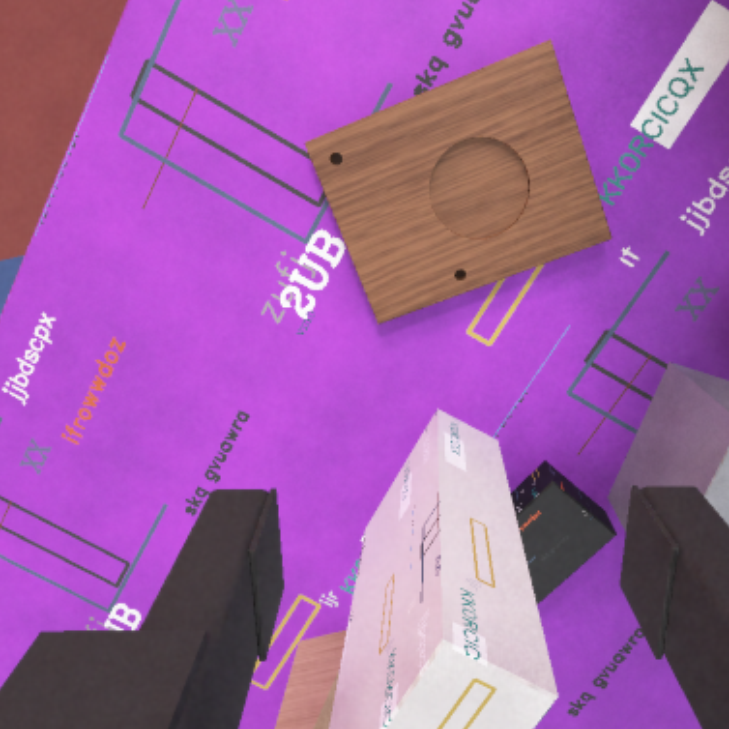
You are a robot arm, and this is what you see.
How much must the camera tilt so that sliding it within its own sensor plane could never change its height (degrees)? 20 deg
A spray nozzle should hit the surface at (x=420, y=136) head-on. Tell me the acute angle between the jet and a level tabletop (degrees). 90 deg
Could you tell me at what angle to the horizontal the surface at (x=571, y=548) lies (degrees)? 0 deg
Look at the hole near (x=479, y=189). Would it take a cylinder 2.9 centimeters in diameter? Yes
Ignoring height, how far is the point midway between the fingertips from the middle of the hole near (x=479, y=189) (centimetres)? 6.2 centimeters
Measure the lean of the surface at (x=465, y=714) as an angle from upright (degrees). 90 deg
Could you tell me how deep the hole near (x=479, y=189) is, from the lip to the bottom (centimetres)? 0.4 centimeters
